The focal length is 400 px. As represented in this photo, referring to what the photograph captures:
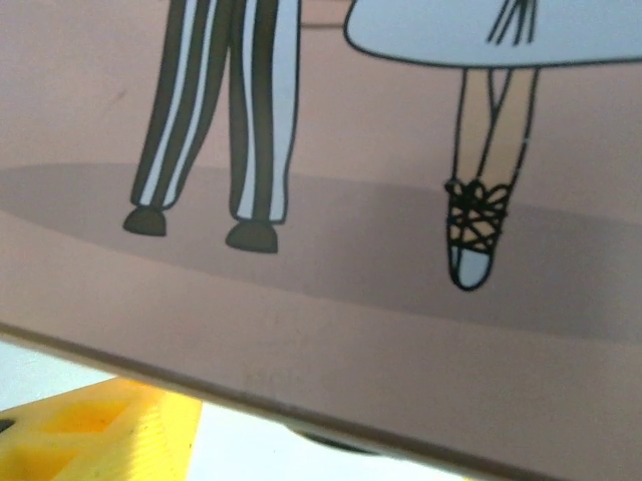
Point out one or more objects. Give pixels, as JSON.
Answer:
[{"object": "lid", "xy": [331, 302]}]

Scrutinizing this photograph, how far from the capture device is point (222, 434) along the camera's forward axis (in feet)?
0.456

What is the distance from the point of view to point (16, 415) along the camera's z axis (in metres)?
0.066

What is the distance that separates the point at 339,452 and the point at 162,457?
0.237ft

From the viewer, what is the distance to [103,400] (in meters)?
0.073

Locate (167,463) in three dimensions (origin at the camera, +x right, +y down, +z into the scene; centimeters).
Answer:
(-2.9, 4.2, 7.4)

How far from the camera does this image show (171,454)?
0.076m

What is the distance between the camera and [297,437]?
13.1 cm

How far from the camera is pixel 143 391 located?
2.95 inches

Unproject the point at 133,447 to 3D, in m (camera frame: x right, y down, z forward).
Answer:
(-0.029, 0.033, 0.062)

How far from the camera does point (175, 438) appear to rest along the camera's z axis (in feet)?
0.256

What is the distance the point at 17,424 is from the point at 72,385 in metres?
0.111

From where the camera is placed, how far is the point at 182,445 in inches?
3.22

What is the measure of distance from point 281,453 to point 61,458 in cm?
8.7
